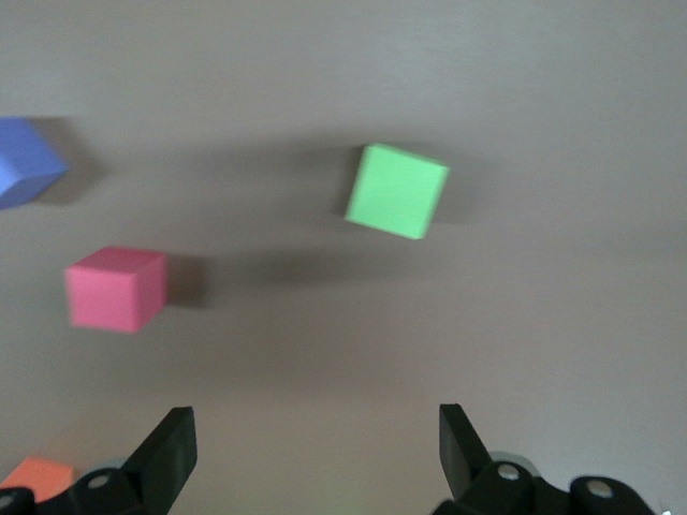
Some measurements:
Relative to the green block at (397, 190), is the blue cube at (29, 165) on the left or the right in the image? left
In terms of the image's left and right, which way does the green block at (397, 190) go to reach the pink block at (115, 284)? left
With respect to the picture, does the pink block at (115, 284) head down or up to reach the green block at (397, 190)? up
